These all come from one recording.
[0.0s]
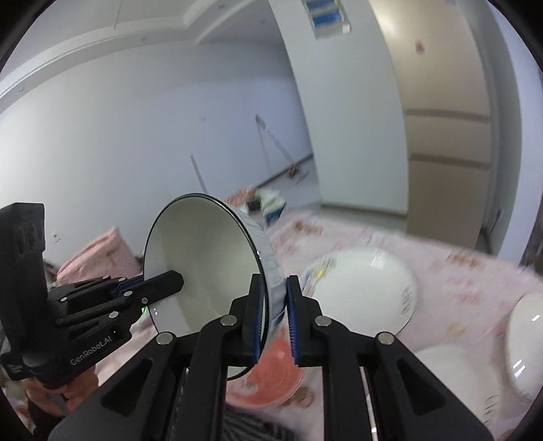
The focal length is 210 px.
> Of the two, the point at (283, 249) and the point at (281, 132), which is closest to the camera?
the point at (283, 249)
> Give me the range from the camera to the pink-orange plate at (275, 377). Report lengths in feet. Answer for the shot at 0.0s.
around 0.7 feet
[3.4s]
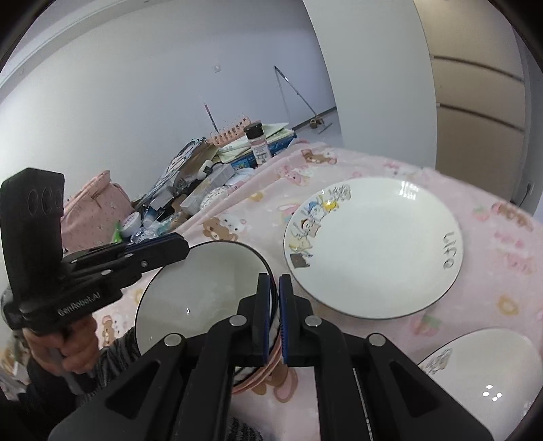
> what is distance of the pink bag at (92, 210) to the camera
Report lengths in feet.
around 1.2 feet
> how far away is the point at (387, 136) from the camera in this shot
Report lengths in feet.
around 4.7 feet
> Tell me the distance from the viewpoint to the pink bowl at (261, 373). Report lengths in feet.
around 0.3 feet
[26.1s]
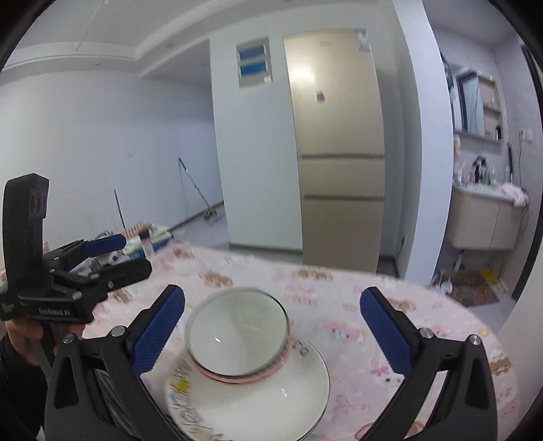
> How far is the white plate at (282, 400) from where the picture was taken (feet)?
around 0.6 feet
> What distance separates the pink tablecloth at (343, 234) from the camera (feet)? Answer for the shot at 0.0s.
around 1.5 feet
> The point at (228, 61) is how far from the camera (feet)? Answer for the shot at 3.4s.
around 6.3 feet
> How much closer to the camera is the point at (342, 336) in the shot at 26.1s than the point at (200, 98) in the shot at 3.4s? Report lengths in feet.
5.4 feet
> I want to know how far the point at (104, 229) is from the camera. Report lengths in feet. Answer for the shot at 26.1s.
around 6.4 feet
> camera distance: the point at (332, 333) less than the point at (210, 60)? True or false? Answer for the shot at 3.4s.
true
